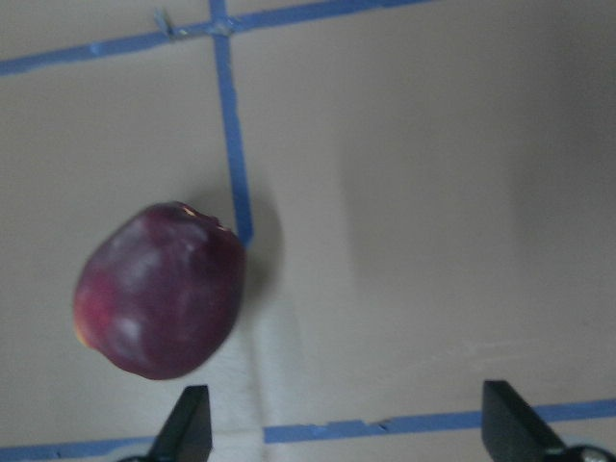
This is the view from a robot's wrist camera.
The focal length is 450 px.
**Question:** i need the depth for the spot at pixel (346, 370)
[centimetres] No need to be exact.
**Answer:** 26 cm

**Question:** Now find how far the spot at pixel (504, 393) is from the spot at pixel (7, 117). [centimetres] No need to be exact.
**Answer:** 31 cm

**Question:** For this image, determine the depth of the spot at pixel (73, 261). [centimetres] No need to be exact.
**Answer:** 27 cm

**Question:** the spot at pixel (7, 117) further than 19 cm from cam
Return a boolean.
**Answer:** true

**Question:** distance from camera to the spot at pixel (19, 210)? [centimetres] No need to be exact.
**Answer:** 27 cm

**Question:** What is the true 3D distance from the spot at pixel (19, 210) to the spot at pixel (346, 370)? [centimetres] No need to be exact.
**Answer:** 22 cm

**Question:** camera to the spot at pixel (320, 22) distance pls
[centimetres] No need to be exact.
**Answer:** 25 cm

